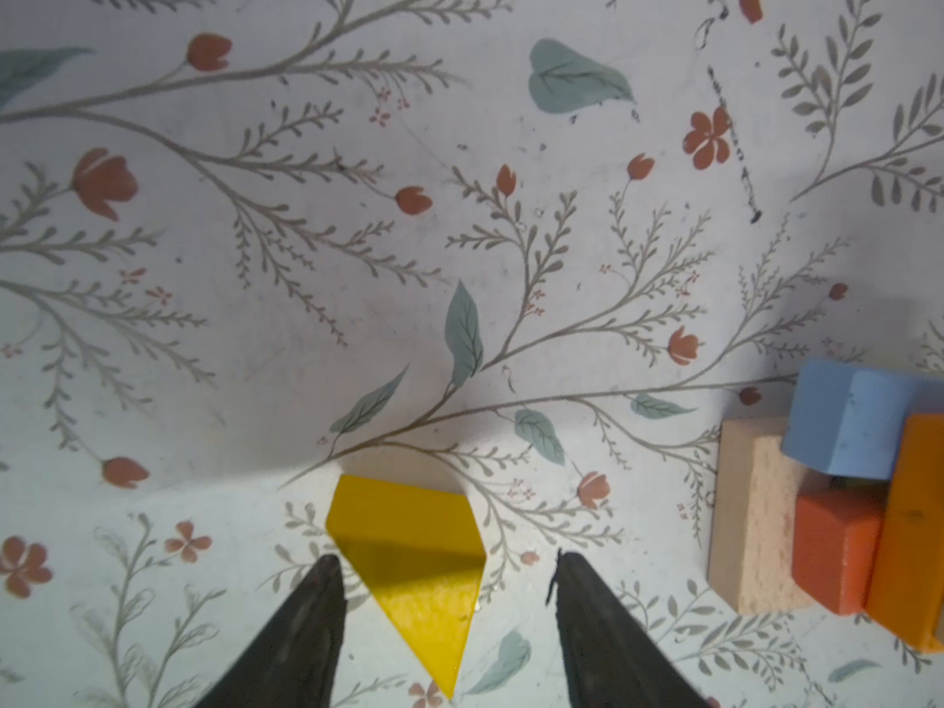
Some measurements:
hmm, the yellow block at pixel (403,532)... left of my hand or right? Answer in a sentence.

Compared with the jaws, the yellow block at pixel (403,532) is off to the left.

Which direction and how far sideways to align the fingertips with the orange bar at pixel (922,539), in inches? Answer in a sentence.

The lateral offset of the orange bar at pixel (922,539) from the gripper fingertips is 4.9 in right.

After a 0.9 in push forward along its pointing axis, is the end effector still shy of the orange bar at pixel (922,539)? Answer yes or no.

no

